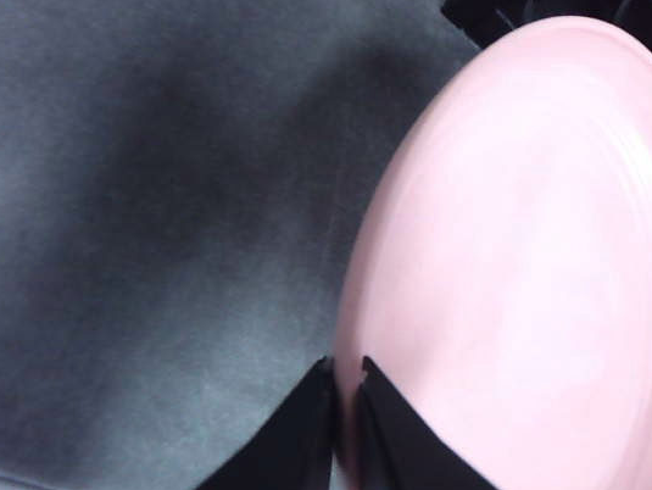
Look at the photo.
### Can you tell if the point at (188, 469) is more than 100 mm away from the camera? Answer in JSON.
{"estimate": true}

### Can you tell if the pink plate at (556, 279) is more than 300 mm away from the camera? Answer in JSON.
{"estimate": false}

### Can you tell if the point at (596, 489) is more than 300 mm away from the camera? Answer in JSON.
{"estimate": false}

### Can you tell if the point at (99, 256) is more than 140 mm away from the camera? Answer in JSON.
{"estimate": true}

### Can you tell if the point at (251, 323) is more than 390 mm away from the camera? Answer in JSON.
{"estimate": false}

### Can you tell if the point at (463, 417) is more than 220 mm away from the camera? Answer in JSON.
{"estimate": false}

